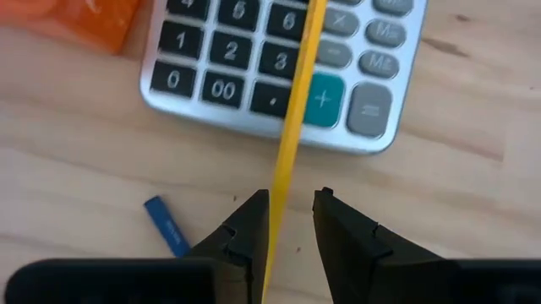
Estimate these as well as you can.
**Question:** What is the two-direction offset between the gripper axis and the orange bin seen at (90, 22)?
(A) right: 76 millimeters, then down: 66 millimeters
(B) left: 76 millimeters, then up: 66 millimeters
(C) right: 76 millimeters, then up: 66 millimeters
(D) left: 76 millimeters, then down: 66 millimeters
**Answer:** (B)

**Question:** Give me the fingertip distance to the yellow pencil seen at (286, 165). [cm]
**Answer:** 1.4 centimeters

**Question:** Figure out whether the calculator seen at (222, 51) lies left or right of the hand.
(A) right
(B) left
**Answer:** (B)

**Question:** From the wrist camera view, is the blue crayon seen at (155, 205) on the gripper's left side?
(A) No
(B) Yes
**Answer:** (B)

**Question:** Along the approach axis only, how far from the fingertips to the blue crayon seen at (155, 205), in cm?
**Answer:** 1.4 centimeters

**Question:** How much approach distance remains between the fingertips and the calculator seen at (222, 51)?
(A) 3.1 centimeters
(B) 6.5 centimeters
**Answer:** (A)

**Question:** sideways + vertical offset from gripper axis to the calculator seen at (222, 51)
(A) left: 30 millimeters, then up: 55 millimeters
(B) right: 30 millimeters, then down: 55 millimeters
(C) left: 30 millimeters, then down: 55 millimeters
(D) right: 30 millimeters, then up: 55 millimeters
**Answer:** (A)

